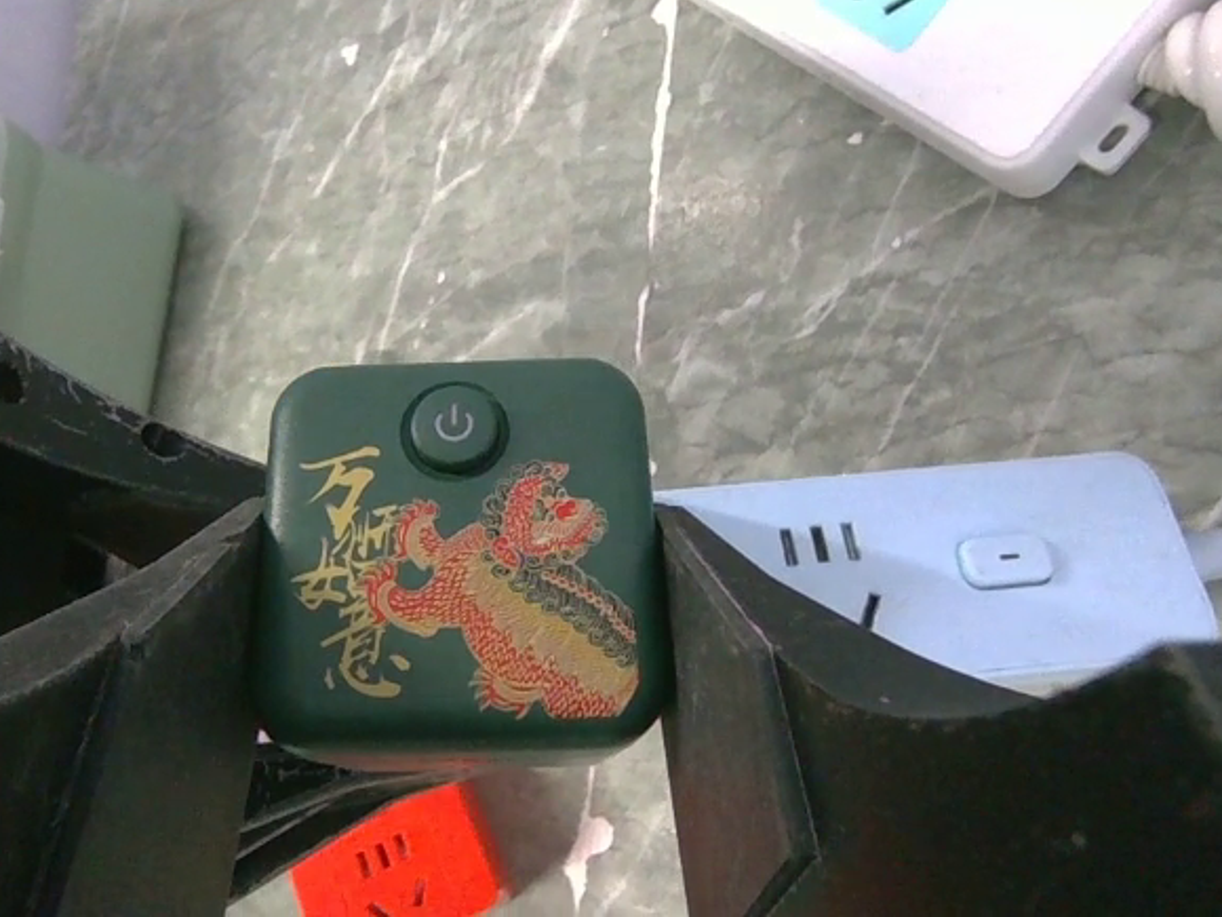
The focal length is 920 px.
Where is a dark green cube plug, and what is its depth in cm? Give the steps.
Position in the image: (462, 631)
Opposite edges: (261, 571), (659, 558)
Span in the image = sqrt((659 - 261)**2 + (571 - 558)**2) = 398 px
Physical span ~ 5.5 cm
Distance = focal length * physical span / span in the image = 920 * 5.5 / 398 = 12.7 cm
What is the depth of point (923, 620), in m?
0.16
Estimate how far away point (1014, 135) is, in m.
0.22
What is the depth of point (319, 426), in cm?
13.4
